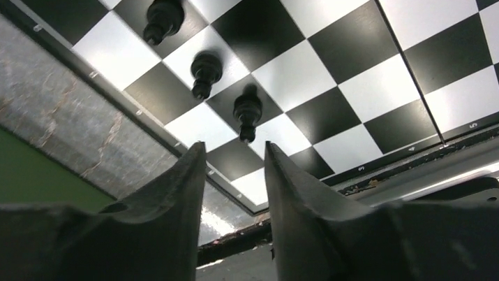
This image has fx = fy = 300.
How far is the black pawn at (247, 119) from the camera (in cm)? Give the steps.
Actual size ≈ 2.9 cm
Endpoints: (247, 87), (247, 142)
Apparent size = 142 - 87 = 55 px
Depth = focal length · actual size / apparent size = 300 · 2.9 / 55 = 15.8 cm
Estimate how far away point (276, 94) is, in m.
0.159
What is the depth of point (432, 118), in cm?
16.4
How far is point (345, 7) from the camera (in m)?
0.128
